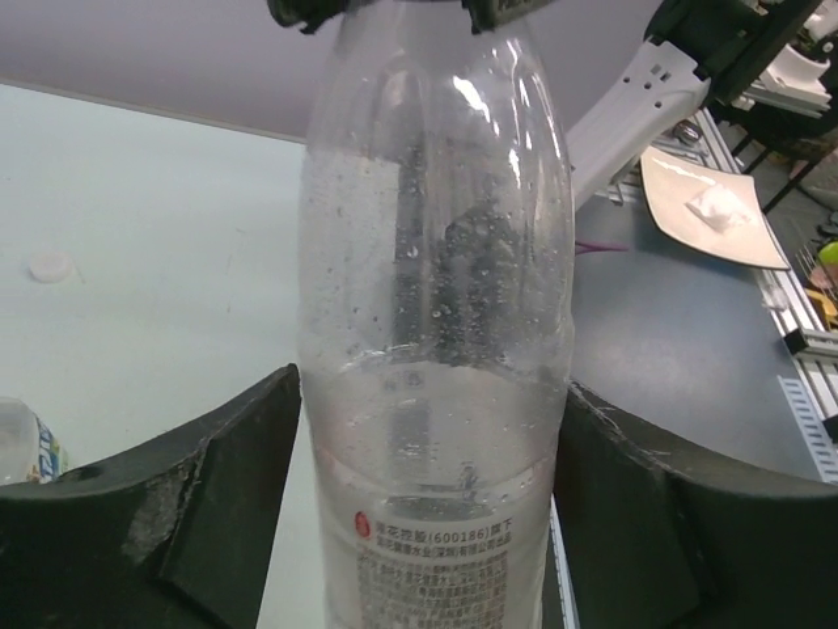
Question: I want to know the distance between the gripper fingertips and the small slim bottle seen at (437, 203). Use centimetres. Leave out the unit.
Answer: 7.4

